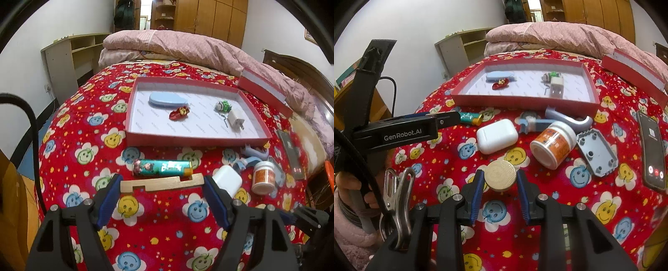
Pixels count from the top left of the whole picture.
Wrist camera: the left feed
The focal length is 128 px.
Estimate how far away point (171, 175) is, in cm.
16.1
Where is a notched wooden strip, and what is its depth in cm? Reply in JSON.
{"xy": [161, 183], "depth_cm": 10.5}
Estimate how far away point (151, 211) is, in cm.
13.8
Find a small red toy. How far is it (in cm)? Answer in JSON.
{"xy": [179, 113], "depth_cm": 22.6}
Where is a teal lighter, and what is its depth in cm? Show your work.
Location: (163, 167)
Edges: (133, 167), (192, 169)
Size in pixels = sqrt((192 - 133)^2 + (169 - 167)^2) = 59 px
Physical size ≈ 7.7 cm
Depth = focal length * physical size / size in pixels = 128 * 7.7 / 59 = 16.7 cm
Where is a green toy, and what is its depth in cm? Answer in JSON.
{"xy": [223, 106], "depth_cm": 25.0}
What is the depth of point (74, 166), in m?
0.156
